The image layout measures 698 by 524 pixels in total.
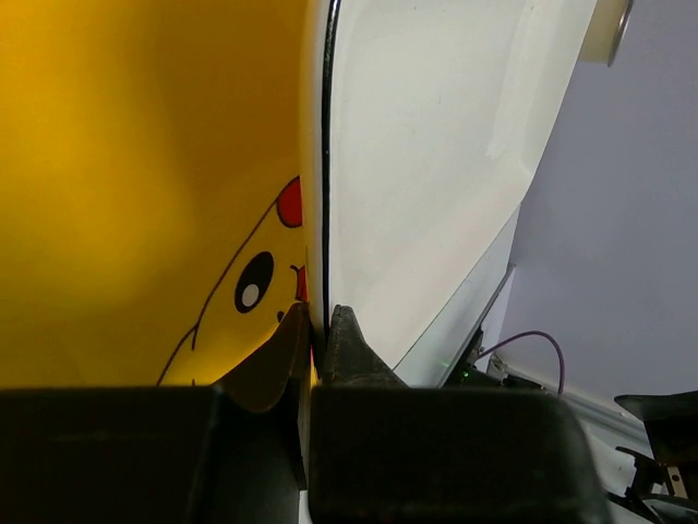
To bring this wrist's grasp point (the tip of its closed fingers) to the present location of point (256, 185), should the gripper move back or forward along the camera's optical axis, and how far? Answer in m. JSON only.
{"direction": "forward", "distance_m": 0.028}

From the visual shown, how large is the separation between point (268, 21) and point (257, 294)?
113mm

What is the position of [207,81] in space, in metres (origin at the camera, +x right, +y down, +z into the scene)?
(-0.044, -0.062, 0.142)

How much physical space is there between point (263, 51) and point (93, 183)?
3.11 inches

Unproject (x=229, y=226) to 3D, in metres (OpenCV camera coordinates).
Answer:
(-0.045, -0.016, 0.172)

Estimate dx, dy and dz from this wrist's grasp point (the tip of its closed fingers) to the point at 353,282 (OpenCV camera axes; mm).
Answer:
(10, -10, 19)

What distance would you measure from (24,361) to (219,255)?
0.242ft

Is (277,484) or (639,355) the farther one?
(639,355)

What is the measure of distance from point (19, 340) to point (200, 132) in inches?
3.27

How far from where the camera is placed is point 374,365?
90 millimetres

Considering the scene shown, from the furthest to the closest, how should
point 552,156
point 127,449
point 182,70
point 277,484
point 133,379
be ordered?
point 552,156, point 133,379, point 182,70, point 277,484, point 127,449

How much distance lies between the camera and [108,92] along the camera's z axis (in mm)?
117

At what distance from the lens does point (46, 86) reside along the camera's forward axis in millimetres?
104

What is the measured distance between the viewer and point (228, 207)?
0.551 feet

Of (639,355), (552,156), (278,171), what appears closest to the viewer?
(278,171)

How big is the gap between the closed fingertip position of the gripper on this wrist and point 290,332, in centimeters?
3.9

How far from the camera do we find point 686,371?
2.520 ft

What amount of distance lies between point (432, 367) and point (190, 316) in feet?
1.424

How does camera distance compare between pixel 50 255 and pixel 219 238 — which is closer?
pixel 50 255

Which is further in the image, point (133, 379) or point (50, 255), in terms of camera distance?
point (133, 379)

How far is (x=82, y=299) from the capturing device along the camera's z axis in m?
0.129

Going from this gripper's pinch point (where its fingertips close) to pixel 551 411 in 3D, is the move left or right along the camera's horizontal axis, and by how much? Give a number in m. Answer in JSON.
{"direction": "right", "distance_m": 0.021}

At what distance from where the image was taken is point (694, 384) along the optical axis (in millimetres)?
781

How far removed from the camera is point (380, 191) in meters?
0.158

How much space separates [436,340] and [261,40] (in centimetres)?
43.1

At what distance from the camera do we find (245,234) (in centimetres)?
18.2

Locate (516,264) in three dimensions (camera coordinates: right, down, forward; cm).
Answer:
(34.5, -0.3, 83.9)
